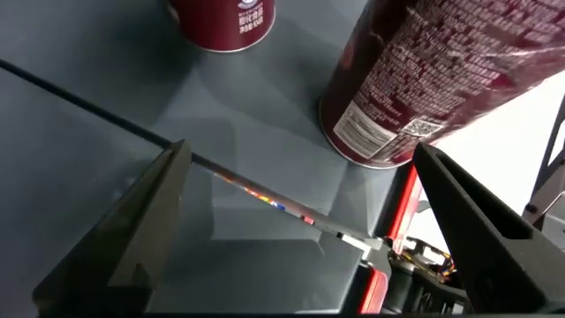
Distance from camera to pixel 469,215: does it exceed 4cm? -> yep
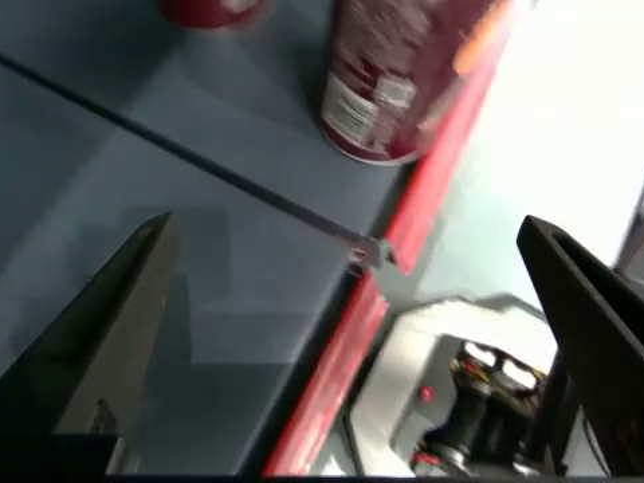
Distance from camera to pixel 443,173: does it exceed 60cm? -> nope
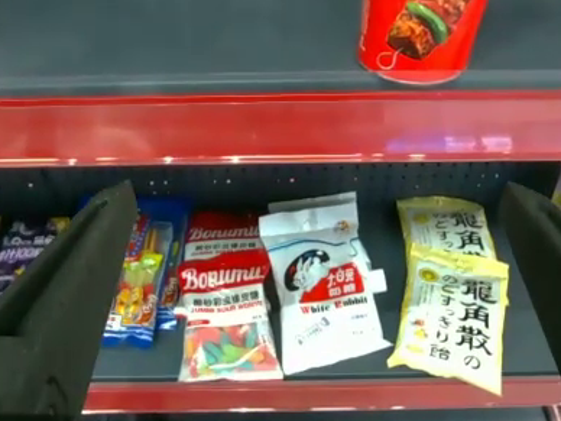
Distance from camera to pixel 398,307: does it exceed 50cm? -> yep
